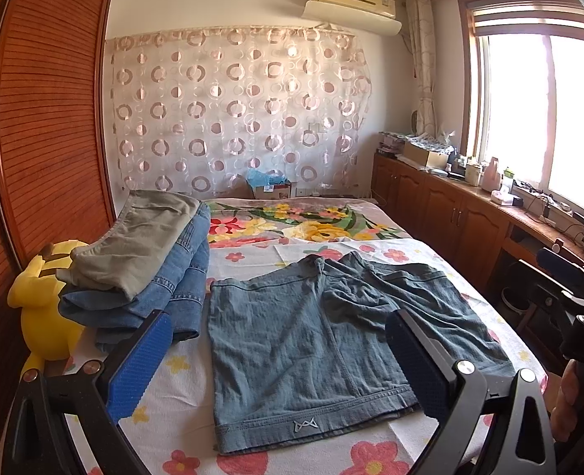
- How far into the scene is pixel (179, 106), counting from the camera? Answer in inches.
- The camera is 68.9 inches from pixel (179, 106).
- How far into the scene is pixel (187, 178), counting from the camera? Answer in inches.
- The camera is 79.5 inches from pixel (187, 178).
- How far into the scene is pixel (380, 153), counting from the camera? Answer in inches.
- The camera is 86.9 inches from pixel (380, 153).
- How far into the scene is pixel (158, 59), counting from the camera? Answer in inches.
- The camera is 60.0 inches from pixel (158, 59).
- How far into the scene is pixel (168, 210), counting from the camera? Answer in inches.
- The camera is 15.0 inches from pixel (168, 210).
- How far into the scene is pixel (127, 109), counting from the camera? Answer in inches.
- The camera is 64.5 inches from pixel (127, 109).
